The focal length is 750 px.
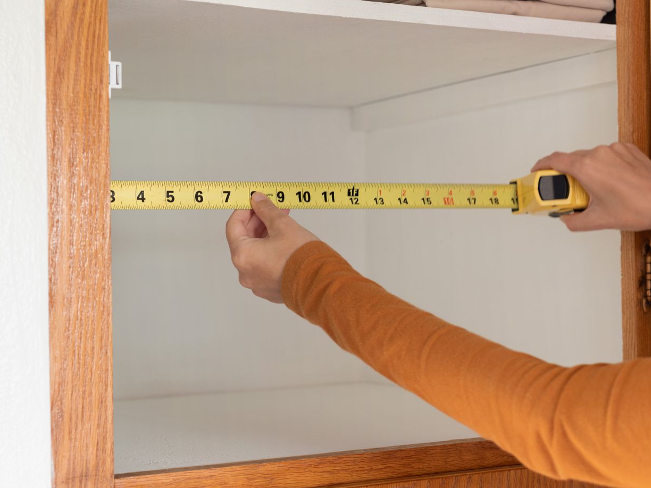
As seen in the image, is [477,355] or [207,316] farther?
[207,316]

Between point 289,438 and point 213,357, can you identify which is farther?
point 213,357

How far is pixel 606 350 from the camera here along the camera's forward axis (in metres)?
1.38

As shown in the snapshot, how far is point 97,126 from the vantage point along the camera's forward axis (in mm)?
773

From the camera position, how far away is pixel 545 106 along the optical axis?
58.3 inches

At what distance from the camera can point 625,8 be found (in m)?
1.02

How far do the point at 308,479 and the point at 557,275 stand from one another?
80 centimetres

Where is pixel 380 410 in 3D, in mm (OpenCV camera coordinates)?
(110, 336, 1505)

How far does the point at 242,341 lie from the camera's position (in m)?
1.81

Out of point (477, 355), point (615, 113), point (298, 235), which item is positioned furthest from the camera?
point (615, 113)

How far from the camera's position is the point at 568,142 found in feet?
4.69

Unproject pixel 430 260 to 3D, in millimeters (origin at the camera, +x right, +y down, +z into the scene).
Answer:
(251, 39, 1788)

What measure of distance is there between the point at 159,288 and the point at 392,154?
0.65m

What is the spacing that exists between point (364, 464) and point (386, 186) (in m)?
0.37

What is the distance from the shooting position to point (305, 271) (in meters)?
0.76

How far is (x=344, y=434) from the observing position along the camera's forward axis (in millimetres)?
1239

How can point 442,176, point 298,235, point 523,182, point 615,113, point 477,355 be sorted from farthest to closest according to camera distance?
point 442,176
point 615,113
point 523,182
point 298,235
point 477,355

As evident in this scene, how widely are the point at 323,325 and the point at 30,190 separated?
1.05 ft

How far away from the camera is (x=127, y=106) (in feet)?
5.55

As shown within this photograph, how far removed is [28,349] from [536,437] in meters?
0.49

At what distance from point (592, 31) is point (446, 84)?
0.46 meters

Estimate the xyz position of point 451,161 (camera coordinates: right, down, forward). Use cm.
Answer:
(29, -19, 171)
